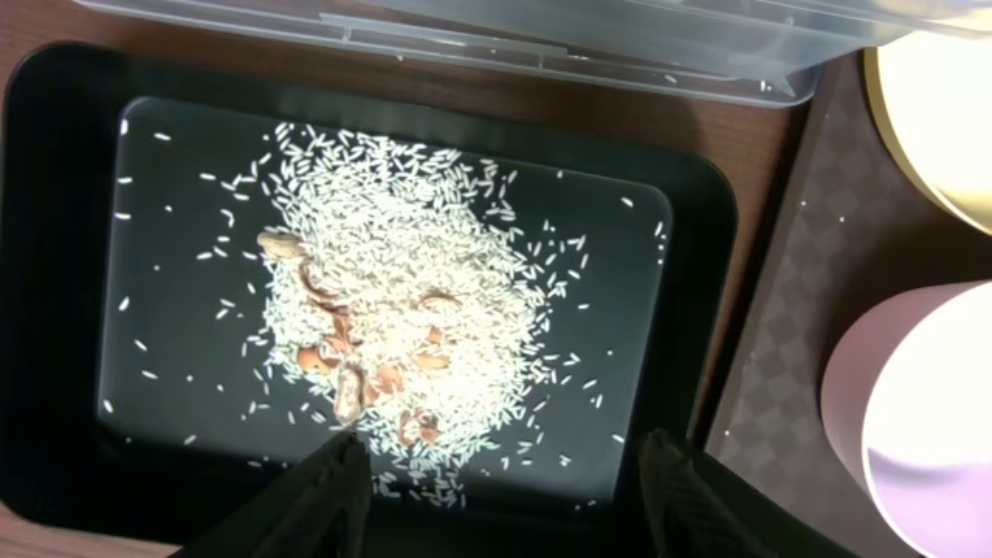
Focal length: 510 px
Q: in the gripper's own frame, how should the end effector translate to align with the black tray located at (149, 490)?
[A] right 15.7 centimetres, up 11.1 centimetres
[B] right 15.7 centimetres, down 11.1 centimetres
[C] left 15.7 centimetres, up 11.1 centimetres
[D] left 15.7 centimetres, down 11.1 centimetres
[D] left 15.7 centimetres, down 11.1 centimetres

How much reach is still needed along the approach axis to get level with the black tray located at (149, 490)?
[A] 8.8 centimetres
[B] 4.2 centimetres
[A] 8.8 centimetres

